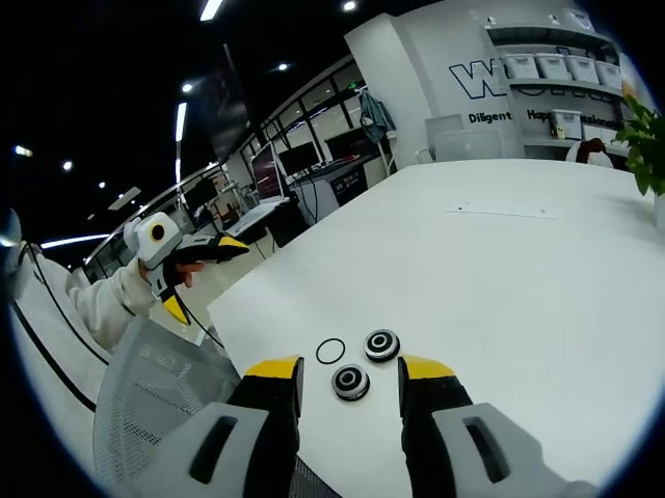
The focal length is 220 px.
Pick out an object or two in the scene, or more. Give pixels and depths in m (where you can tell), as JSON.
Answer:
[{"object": "wheels", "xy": [350, 383], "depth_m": 0.213}, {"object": "mesh chair", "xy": [157, 394]}, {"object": "ring", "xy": [330, 352]}]

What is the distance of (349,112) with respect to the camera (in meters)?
3.164

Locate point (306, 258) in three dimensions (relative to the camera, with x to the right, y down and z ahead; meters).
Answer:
(-0.096, 0.010, 0.574)

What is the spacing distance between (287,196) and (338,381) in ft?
2.467

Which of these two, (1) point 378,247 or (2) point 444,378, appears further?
(1) point 378,247

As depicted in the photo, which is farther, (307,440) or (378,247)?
(378,247)

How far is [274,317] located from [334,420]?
24.7 centimetres

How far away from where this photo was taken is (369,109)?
2.094 meters

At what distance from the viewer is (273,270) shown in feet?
1.941

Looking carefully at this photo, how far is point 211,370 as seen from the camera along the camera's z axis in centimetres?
27.6

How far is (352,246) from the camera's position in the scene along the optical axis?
53.9 cm

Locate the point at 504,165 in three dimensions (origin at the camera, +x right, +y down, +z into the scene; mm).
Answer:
(660, -366, 666)

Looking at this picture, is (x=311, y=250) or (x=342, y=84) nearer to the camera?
(x=311, y=250)

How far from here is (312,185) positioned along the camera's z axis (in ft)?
7.173

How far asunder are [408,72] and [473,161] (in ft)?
5.990

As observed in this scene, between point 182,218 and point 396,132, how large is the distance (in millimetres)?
5145

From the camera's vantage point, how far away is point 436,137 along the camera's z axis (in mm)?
1079

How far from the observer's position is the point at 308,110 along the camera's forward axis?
3551 mm
